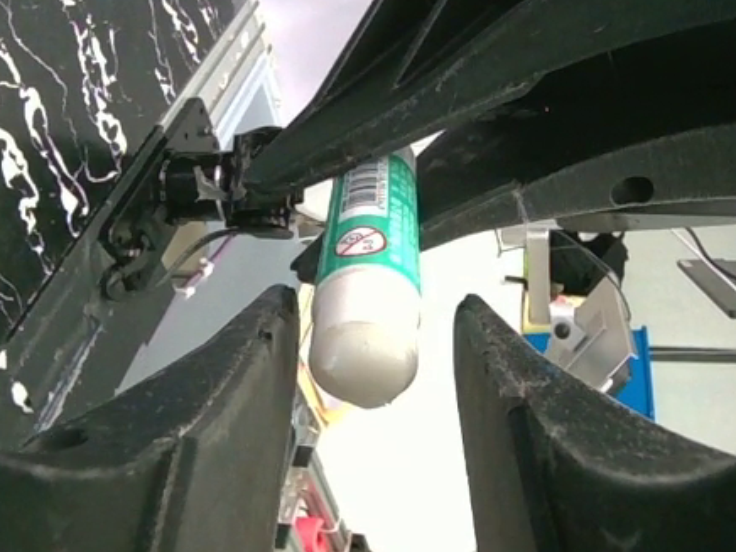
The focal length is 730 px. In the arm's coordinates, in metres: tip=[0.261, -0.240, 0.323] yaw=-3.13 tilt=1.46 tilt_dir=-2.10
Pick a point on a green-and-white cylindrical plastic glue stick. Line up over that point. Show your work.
Green-and-white cylindrical plastic glue stick: at (368, 269)
Going straight down, the gripper lands: left of the image
Error right in the image ≈ -0.024 m, after correcting for the viewing angle (in raw pixels, the point is right of the landing spot)
Error up in the image ≈ 0.002 m
Image right, in the arm's axes = (cos(yaw), sin(yaw)) = (cos(-3.13), sin(-3.13)) = (-1.000, -0.012)
Image up, in the arm's axes = (-sin(yaw), cos(yaw)) = (0.012, -1.000)
Move = error right × image right + error up × image up = -0.024 × (-1.000, -0.012) + 0.002 × (0.012, -1.000) = (0.024, -0.002) m
Goal = tip + move = (0.261, -0.240) + (0.024, -0.002) = (0.285, -0.242) m
Distance to move = √(0.024² + (-0.002)²) = 0.024 m
Already lined up (within 0.02 m)? 0.024 ≥ 0.02, so no
